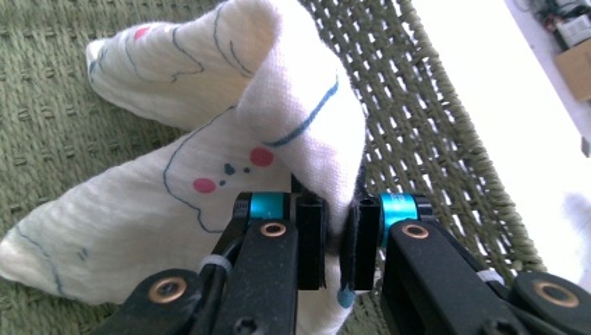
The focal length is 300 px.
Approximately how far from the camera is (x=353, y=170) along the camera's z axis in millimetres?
85

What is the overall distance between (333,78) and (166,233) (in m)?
0.091

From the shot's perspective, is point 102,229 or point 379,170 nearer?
point 102,229

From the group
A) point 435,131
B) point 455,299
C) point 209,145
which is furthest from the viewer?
point 435,131

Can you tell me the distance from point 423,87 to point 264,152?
101 millimetres

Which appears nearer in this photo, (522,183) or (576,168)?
(522,183)

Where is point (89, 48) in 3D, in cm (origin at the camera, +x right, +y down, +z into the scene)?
(-12.3, -7.1, 17.9)

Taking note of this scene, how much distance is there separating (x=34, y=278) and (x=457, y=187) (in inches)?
7.59

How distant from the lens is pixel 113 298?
128 millimetres

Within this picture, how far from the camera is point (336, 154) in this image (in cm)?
8.1

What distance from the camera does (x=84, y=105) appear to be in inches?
6.90

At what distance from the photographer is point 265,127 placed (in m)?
0.079

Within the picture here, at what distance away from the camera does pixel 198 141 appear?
114 mm

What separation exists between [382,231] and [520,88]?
55.2cm

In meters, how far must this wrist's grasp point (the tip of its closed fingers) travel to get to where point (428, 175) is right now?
0.083

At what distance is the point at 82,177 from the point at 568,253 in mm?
529

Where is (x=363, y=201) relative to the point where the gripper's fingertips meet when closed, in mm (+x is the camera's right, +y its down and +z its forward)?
(9, 2, -30)

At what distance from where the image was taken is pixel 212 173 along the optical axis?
115mm

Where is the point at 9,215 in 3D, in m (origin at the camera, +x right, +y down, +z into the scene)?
(-0.138, 0.023, 0.144)

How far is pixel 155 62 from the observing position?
0.472 ft

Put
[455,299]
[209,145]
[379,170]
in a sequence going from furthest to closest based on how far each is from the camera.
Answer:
1. [379,170]
2. [209,145]
3. [455,299]

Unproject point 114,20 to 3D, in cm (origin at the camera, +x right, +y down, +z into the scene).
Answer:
(-12.0, -9.8, 20.0)

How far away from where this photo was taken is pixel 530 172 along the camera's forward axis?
41.4cm

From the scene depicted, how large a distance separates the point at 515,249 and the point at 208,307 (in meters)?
0.143

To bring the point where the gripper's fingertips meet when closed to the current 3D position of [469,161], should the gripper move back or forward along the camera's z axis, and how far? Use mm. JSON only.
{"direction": "forward", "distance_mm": 34}

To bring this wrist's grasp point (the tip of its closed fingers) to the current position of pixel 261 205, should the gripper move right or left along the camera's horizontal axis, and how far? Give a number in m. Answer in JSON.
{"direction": "left", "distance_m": 0.019}
